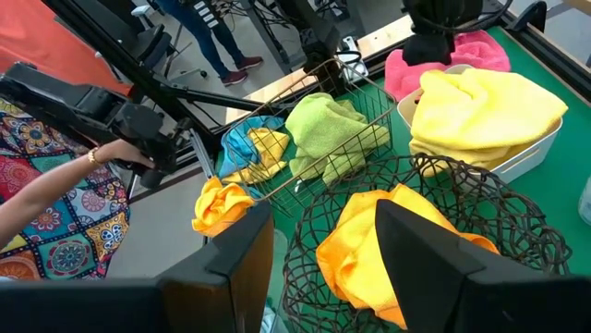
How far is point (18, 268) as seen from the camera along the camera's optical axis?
5.859ft

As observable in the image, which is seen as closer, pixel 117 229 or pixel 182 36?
pixel 117 229

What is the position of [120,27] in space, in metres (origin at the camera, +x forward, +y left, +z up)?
(2.727, 1.602, 1.277)

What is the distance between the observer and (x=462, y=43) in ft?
2.006

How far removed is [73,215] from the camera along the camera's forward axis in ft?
6.876

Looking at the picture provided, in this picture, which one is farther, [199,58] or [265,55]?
[199,58]

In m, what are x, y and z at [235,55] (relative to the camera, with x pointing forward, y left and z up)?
(2.604, 0.518, 0.969)

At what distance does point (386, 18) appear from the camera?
2.260 meters

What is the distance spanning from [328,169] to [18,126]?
2492 mm

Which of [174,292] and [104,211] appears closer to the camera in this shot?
[174,292]

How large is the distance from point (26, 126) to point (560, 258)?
2.848 m

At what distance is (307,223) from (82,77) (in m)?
3.066

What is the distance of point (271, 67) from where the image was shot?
2555mm

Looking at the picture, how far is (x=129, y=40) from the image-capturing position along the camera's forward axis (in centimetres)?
276.0

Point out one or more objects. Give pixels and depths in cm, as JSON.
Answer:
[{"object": "small white tub", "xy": [529, 163], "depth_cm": 41.8}]

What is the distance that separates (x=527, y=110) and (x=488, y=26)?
338mm

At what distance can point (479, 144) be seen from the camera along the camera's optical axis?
39.4 cm

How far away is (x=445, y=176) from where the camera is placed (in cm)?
45.8
